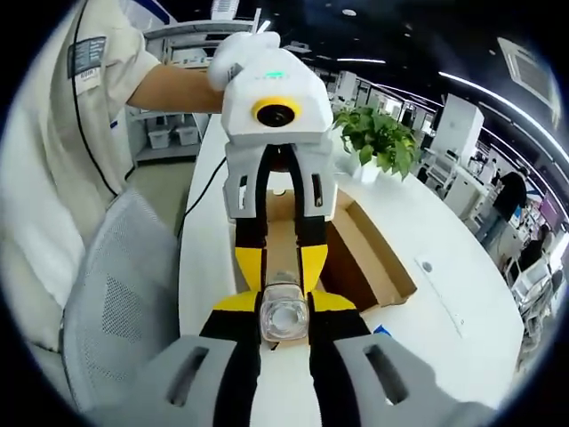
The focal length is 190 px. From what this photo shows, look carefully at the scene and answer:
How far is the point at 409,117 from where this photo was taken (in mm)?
4432

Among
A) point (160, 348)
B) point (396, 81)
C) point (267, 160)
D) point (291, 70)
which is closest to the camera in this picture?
point (291, 70)

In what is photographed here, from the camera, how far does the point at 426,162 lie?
270.9 cm

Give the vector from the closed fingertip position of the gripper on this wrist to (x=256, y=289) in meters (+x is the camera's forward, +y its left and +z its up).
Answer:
(0.007, 0.033, -0.006)

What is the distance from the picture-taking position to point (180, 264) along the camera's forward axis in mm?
317

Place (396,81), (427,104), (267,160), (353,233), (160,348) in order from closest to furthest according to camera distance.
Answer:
1. (267,160)
2. (160,348)
3. (353,233)
4. (427,104)
5. (396,81)

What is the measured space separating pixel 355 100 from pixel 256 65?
677.5cm

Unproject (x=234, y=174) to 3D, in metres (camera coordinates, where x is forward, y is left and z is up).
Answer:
(0.142, 0.040, 0.028)

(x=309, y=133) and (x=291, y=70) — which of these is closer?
(x=291, y=70)

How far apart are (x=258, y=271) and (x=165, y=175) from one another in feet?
7.641

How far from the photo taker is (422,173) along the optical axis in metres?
2.770

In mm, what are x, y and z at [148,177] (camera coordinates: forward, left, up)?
(1840, 1688, 403)

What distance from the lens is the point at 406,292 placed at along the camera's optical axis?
308mm

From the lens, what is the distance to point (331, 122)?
0.109 m

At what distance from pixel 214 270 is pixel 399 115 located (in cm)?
663.3

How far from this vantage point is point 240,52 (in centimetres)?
8.4

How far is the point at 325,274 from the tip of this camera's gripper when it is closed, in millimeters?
243

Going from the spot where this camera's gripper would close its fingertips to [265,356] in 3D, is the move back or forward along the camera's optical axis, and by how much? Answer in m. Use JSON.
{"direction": "forward", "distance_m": 0.091}

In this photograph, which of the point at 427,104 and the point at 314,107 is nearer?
the point at 314,107

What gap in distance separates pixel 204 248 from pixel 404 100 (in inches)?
261.69

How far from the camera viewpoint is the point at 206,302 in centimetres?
27.1

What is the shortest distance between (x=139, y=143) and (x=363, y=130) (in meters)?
2.767

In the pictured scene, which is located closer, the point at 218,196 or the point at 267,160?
the point at 267,160

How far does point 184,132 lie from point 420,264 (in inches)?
102.91

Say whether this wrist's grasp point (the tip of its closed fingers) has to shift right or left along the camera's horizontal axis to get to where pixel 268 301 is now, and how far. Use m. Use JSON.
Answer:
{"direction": "left", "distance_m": 0.021}

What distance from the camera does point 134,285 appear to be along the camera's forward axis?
0.661ft

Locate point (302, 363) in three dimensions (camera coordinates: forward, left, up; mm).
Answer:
(215, -28, -235)
